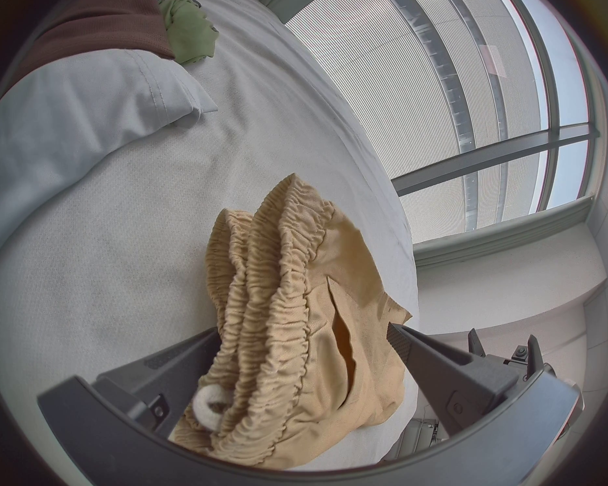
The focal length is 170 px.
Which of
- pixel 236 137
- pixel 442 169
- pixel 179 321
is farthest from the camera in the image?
pixel 442 169

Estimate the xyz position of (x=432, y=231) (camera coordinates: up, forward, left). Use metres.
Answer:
(0.116, 1.414, -1.264)

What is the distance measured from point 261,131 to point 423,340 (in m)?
0.231

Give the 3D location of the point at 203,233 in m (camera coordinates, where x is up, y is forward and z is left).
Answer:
(0.007, 0.109, 0.071)

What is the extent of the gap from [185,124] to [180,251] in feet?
0.337

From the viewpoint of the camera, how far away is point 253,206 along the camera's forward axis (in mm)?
146

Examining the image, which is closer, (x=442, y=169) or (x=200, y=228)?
(x=200, y=228)

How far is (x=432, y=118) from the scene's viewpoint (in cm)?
78.2

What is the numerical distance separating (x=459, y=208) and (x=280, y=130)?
1692mm

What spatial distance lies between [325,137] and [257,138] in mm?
194

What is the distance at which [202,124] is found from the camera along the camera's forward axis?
118mm

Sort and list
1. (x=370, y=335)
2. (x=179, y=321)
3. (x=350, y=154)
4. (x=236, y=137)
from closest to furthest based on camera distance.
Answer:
(x=179, y=321) → (x=236, y=137) → (x=370, y=335) → (x=350, y=154)

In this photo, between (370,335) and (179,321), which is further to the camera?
(370,335)

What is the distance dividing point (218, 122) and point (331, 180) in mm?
195

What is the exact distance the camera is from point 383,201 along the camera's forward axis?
59.7 cm

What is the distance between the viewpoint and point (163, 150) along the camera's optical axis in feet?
0.301

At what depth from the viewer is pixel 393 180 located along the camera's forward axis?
4.059 feet

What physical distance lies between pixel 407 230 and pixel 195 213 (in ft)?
4.406

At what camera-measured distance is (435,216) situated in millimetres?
1284

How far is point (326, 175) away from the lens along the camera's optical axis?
0.874 feet

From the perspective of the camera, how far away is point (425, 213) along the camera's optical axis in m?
1.296

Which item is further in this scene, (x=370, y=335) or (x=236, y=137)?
(x=370, y=335)

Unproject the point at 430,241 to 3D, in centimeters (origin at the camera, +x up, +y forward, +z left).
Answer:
(2.0, 146.4, -128.1)
